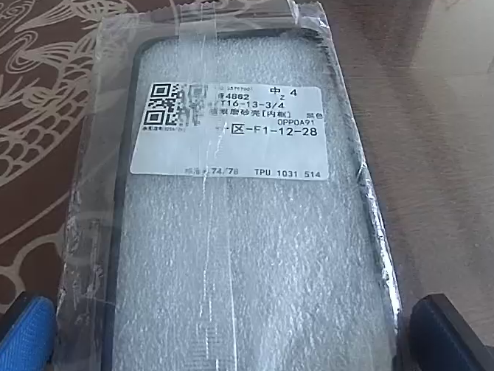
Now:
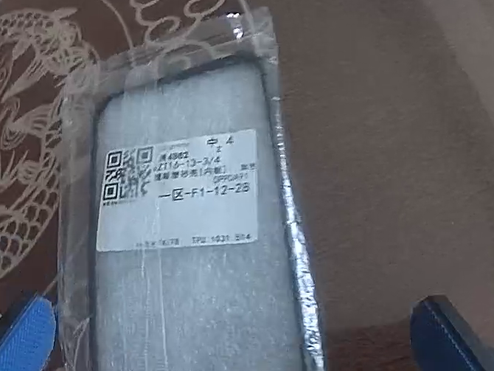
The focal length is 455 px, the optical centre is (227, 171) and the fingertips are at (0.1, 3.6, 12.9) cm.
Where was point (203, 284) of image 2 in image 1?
[266, 216]
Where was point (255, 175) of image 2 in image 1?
[323, 124]
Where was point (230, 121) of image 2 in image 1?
[292, 77]
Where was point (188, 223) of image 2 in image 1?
[249, 156]
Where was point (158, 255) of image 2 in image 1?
[210, 183]
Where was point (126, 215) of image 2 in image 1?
[172, 141]
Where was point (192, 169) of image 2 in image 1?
[253, 109]
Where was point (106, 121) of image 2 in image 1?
[150, 59]
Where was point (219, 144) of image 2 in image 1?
[282, 93]
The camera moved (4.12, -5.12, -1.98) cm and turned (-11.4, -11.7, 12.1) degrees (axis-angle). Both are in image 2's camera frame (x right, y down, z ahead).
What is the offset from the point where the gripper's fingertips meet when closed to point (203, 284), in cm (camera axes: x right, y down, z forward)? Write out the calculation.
In image 1: (266, 216)
Lens distortion: small
Without the rotation = (266, 216) rotated by (11.4, 11.7, -12.1) degrees = (362, 106)
Parallax in y = 106 − 284 = -178 px
Pixels from centre = 106 − 171 = -65 px
Depth = (focal length × move down − pixels from centre × move ahead) / parallax = (455 × (-5.12) − (-65) × (-1.98)) / (-178) = (-2329.6 − 128.7) / (-178) = -2458.3 / (-178) = 13.8 cm
Right of the camera = (x − centre x) × depth / focal length = (203 − 227) × 13.8 / 455 = -0.7 cm
Down from the camera = (y − centre y) × depth / focal length = (284 − 171) × 13.8 / 455 = 3.4 cm
Offset = (right, down, depth) − fingertips = (-0.7, 3.4, 13.8) − (0.1, 3.6, 12.9) = (-0.8, -0.2, 0.9) cm
Between the fingers? maybe
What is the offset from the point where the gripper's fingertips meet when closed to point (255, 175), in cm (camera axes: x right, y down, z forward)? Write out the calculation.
In image 1: (323, 124)
Lens distortion: small
Without the rotation = (323, 124) rotated by (11.4, 11.7, -12.1) degrees = (409, -9)
Parallax in y = -9 − 175 = -184 px
Pixels from centre = -9 − 171 = -180 px
Depth = (focal length × move down − pixels from centre × move ahead) / parallax = (455 × (-5.12) − (-180) × (-1.98)) / (-184) = (-2329.6 − 356.4) / (-184) = -2686 / (-184) = 14.6 cm
Right of the camera = (x − centre x) × depth / focal length = (255 − 227) × 14.6 / 455 = 0.9 cm
Down from the camera = (y − centre y) × depth / focal length = (175 − 171) × 14.6 / 455 = 0.1 cm
Offset = (right, down, depth) − fingertips = (0.9, 0.1, 14.6) − (0.1, 3.6, 12.9) = (0.8, -3.5, 1.7) cm
Between the fingers? no
